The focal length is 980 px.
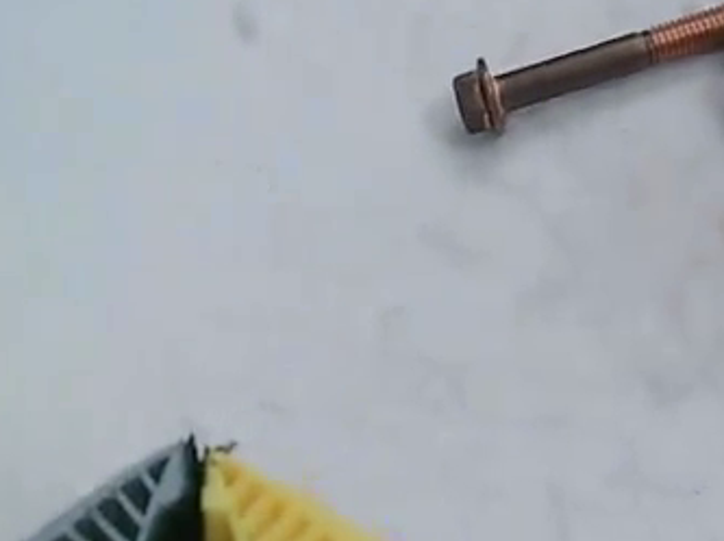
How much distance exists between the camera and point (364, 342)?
255mm

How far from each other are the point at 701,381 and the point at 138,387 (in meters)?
0.149

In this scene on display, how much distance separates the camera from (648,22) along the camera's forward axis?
0.848ft

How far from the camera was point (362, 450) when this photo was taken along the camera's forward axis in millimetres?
243

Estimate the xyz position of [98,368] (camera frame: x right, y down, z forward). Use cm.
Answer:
(-7.8, 2.9, 28.5)

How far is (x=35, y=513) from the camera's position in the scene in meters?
0.276

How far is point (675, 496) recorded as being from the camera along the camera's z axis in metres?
0.212

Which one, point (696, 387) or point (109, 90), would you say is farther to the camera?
point (109, 90)

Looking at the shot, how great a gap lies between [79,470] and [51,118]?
5.00 inches

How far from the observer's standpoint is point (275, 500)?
0.117 m

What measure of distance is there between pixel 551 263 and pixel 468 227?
2.4cm

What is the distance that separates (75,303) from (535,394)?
0.146 m

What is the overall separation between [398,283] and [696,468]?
8.5 cm

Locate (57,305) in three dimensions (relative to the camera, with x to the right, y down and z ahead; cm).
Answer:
(-9.6, 1.1, 30.1)

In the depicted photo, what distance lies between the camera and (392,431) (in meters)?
0.242

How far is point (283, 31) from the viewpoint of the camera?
1.001 ft

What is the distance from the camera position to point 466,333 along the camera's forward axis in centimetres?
24.5

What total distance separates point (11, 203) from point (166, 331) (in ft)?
0.288

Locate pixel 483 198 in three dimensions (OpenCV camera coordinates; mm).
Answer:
(31, -18, 257)

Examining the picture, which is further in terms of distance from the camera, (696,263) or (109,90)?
(109,90)
